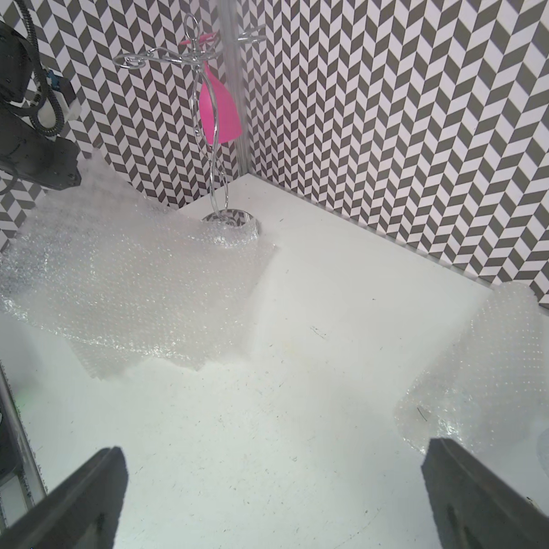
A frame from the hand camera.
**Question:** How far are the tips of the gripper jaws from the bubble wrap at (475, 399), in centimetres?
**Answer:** 40.4 centimetres

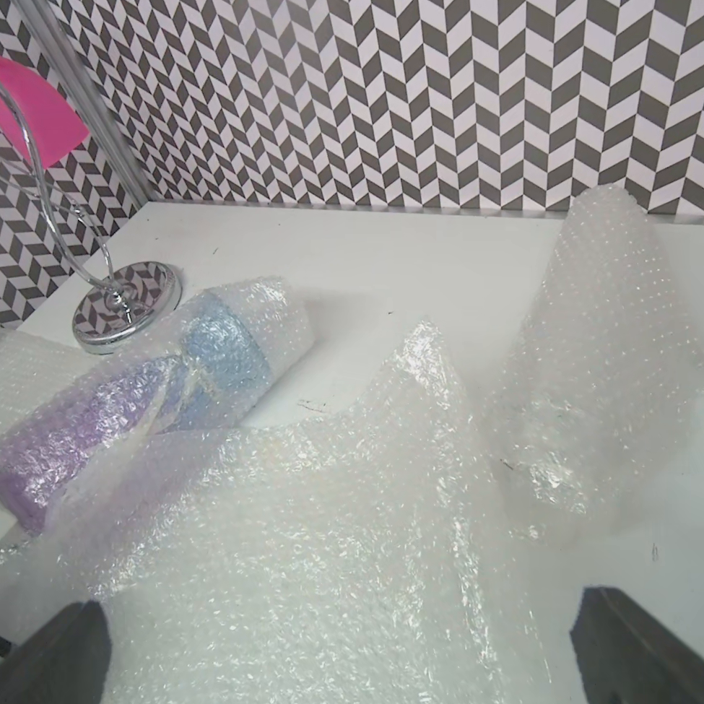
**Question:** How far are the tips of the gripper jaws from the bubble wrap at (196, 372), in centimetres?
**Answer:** 31.6 centimetres

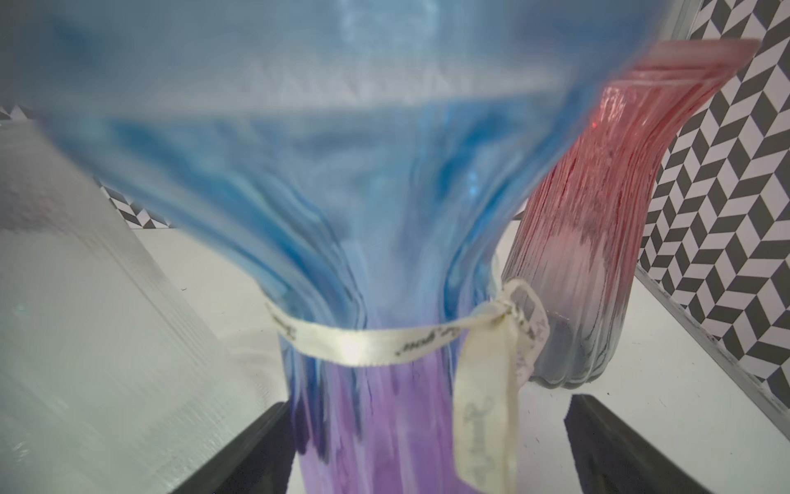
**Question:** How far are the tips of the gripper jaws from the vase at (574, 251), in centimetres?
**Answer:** 14.0 centimetres

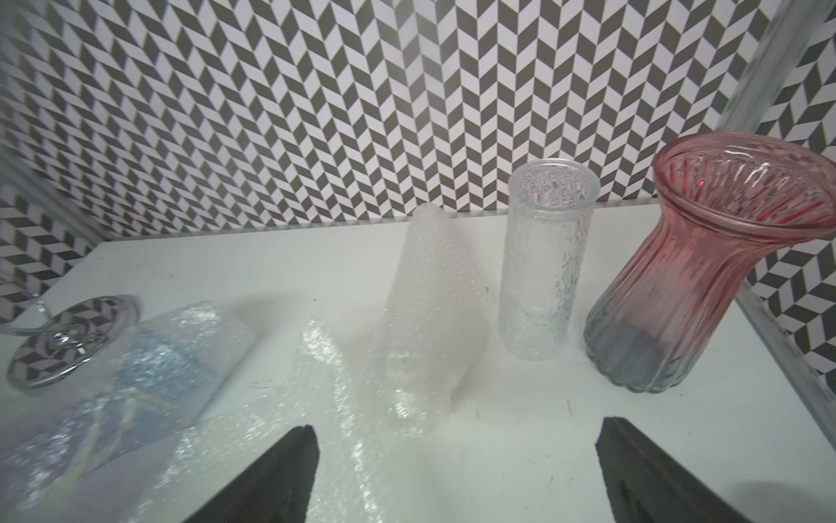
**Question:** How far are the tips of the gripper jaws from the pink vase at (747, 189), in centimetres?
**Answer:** 26.9 centimetres

